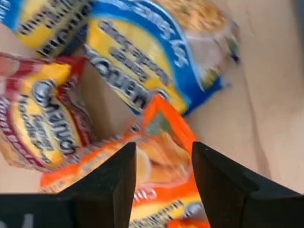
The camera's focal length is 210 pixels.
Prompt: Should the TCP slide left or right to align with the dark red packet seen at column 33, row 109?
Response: Hmm, left.

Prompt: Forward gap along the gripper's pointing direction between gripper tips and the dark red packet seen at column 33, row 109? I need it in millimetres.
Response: I'd say 49 millimetres.

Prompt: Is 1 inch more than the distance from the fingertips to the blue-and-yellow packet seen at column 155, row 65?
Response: No

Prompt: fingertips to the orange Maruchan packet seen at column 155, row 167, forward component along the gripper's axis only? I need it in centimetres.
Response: Approximately 2.6 centimetres.

